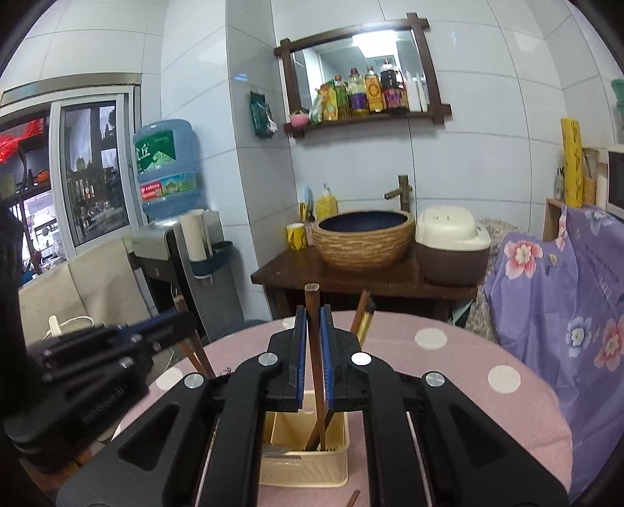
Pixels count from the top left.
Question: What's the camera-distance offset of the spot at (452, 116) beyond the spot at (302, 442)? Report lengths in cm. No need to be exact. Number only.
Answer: 55

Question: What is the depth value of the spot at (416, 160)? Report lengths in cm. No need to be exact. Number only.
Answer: 92

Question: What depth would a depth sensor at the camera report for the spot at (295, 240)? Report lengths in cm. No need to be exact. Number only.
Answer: 109

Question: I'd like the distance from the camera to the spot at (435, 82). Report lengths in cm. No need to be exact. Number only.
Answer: 72

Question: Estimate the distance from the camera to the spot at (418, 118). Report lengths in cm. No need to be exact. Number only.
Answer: 84

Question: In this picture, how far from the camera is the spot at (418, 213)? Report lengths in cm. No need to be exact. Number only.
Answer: 100

